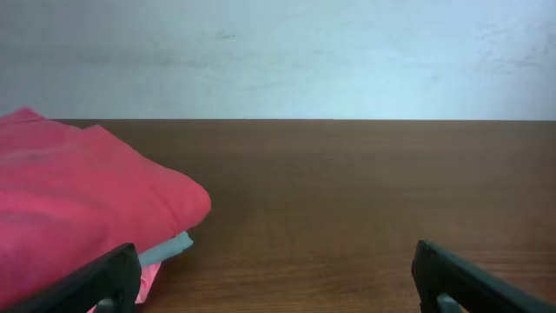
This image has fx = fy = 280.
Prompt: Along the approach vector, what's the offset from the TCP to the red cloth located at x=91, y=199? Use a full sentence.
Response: The axial distance from the jaws to the red cloth located at x=91, y=199 is 100 millimeters.

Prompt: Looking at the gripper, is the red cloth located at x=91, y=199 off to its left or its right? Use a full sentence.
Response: To center on the red cloth located at x=91, y=199, the arm must translate left.

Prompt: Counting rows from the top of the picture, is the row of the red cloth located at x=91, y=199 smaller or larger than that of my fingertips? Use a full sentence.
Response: The row number is smaller for the red cloth located at x=91, y=199.

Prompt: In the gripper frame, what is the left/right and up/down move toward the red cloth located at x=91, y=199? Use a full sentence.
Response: The in-plane displacement from the gripper axis to the red cloth located at x=91, y=199 amounts to 137 millimeters left and 46 millimeters down.

